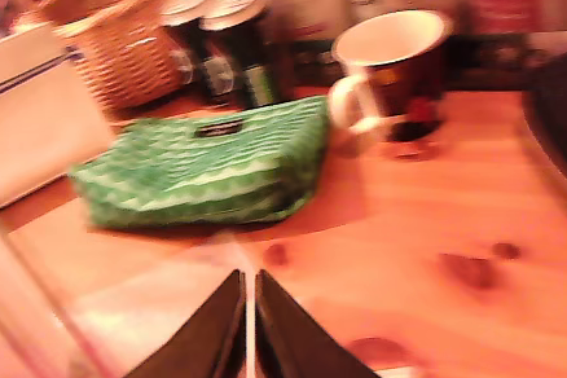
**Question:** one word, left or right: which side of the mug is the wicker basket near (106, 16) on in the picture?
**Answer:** Left

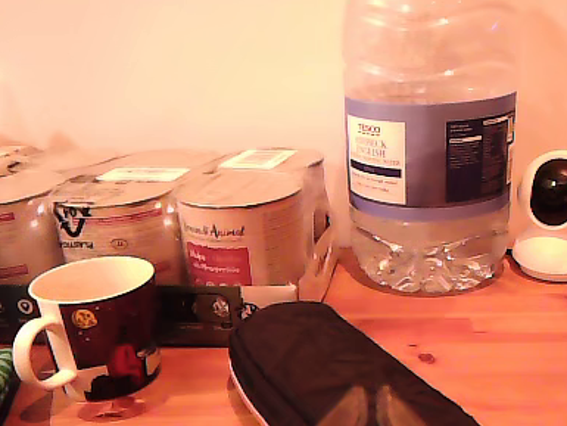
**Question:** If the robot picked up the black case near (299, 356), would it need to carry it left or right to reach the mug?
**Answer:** Left

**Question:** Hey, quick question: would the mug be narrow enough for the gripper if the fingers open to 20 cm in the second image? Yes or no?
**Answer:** Yes

